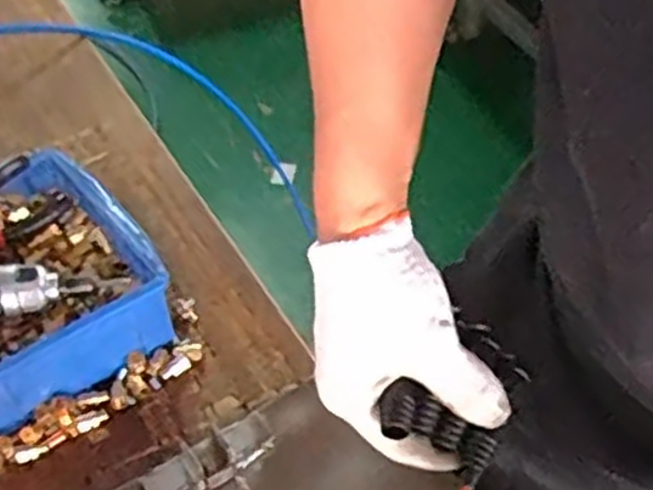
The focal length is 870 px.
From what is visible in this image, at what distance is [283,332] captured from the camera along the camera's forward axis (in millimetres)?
735

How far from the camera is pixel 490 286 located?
573 millimetres

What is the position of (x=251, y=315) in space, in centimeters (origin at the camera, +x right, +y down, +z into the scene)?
(-6.6, 6.3, 75.0)

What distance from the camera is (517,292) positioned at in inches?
22.02

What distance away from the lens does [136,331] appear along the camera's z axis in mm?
673

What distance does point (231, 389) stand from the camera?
26.98 inches

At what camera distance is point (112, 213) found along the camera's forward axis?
0.708 metres

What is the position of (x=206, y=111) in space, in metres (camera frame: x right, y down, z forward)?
(-0.260, -0.281, 1.892)

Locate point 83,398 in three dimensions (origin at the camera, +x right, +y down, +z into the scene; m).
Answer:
(-0.190, 0.120, 0.665)

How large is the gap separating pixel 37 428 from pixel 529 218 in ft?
1.286

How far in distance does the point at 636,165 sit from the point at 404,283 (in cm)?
15.5

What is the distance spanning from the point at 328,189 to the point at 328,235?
25 millimetres

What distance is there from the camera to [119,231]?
0.705 meters

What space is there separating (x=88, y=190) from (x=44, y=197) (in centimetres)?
5.3

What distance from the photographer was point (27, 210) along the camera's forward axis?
0.735 m

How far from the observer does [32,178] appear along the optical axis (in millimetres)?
751
